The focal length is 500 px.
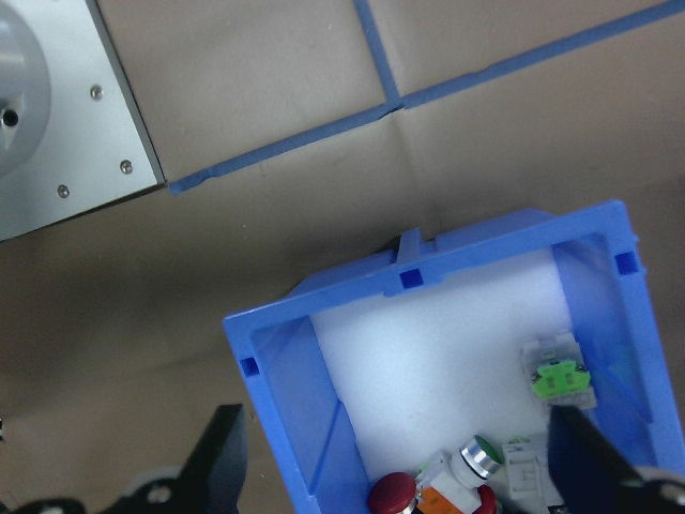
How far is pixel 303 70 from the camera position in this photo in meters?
0.363

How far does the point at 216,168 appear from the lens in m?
0.384

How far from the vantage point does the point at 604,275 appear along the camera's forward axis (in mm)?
243

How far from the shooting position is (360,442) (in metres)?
0.376

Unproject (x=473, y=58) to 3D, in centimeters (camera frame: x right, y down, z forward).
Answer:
(8.9, -13.9, 34.6)

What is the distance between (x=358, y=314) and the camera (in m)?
0.365

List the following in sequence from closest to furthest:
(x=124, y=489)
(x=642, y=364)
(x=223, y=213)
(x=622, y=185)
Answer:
(x=642, y=364) < (x=622, y=185) < (x=223, y=213) < (x=124, y=489)

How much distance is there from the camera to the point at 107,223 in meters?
0.404

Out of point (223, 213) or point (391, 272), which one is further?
point (223, 213)

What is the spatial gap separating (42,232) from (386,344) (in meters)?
0.301

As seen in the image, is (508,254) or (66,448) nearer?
(508,254)

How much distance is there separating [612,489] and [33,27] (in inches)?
18.03

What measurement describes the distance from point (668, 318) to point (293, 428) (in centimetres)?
28.0

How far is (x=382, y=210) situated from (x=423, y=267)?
14.2 cm

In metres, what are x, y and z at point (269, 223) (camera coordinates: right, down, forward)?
(-0.061, -0.027, 0.386)

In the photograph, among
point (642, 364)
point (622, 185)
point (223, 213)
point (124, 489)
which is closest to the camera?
point (642, 364)

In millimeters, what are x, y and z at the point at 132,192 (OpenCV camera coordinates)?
(-170, -52, 391)

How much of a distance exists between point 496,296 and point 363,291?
147 mm

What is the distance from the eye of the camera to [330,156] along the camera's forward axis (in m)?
0.371

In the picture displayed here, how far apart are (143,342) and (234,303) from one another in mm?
89

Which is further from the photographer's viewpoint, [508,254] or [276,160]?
[276,160]

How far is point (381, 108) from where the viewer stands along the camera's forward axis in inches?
14.18

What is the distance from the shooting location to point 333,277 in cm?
33.8
